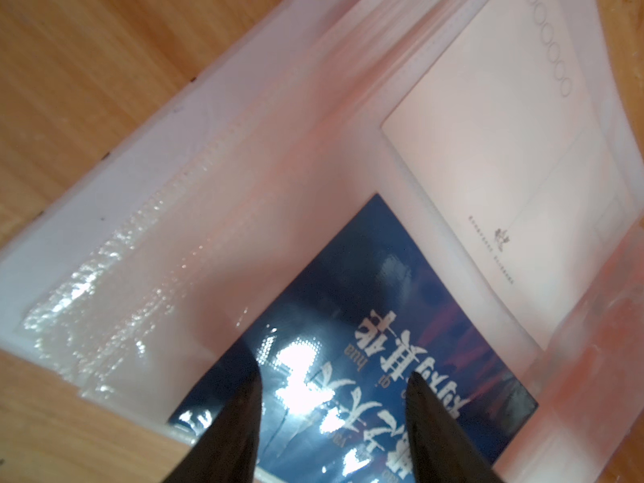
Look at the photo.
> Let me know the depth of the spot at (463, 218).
The distance from the camera to the spot at (463, 218) is 0.119 metres.
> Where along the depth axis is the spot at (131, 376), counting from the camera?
The estimated depth of the spot at (131, 376) from the camera is 0.099 metres.
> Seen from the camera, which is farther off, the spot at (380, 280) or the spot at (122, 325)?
As for the spot at (380, 280) and the spot at (122, 325), the farther away is the spot at (380, 280).
